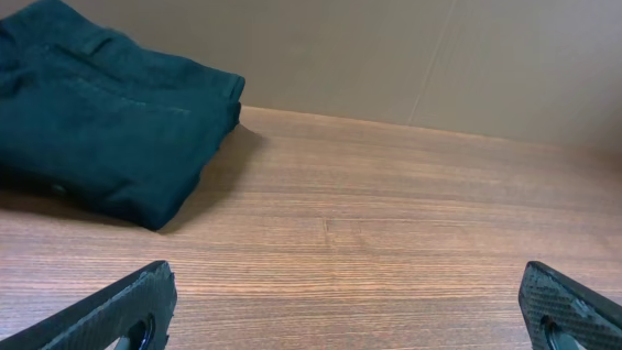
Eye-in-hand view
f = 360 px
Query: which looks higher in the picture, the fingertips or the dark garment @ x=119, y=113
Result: the dark garment @ x=119, y=113
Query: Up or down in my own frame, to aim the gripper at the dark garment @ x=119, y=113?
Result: down
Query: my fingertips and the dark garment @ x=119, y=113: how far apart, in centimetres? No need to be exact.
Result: 35 cm
